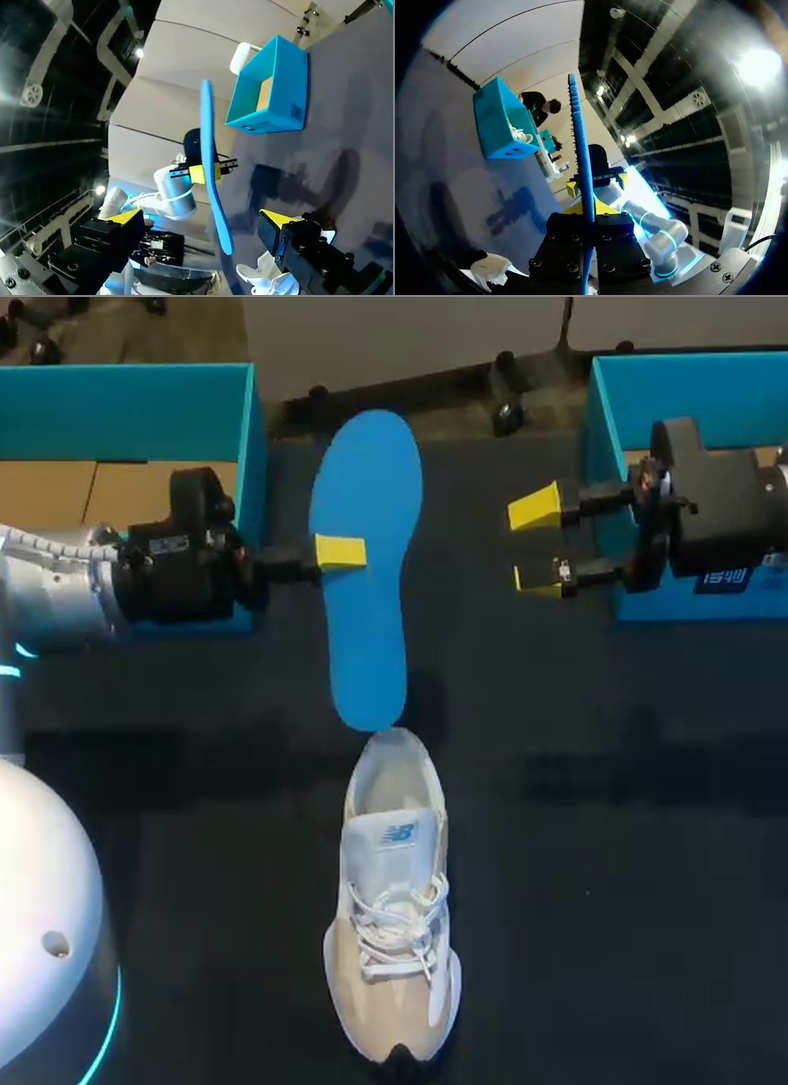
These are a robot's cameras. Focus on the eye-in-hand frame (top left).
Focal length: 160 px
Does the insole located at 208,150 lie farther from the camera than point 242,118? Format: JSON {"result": false}
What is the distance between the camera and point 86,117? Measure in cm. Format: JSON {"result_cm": 400.2}
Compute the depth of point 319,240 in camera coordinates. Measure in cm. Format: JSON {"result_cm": 4.9}
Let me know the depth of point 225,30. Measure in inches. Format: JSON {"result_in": 61.4}
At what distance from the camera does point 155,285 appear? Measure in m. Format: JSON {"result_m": 2.023}
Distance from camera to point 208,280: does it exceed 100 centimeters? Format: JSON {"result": true}
